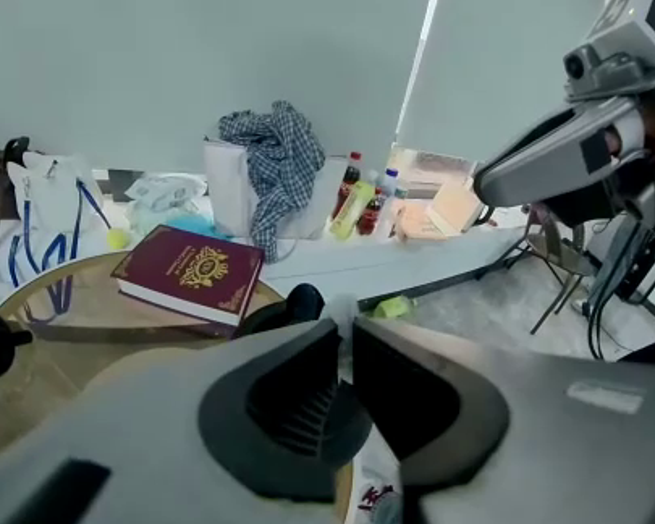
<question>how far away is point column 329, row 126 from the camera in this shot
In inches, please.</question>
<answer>Depth: 24.5 in.</answer>
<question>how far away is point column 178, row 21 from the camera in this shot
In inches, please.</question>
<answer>Depth: 13.0 in.</answer>
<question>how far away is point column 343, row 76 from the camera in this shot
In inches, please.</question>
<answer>Depth: 21.0 in.</answer>
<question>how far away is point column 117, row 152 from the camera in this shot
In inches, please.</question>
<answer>Depth: 19.1 in.</answer>
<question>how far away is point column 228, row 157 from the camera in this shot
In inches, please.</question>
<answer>Depth: 20.0 in.</answer>
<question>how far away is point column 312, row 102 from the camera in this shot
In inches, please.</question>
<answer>Depth: 22.1 in.</answer>
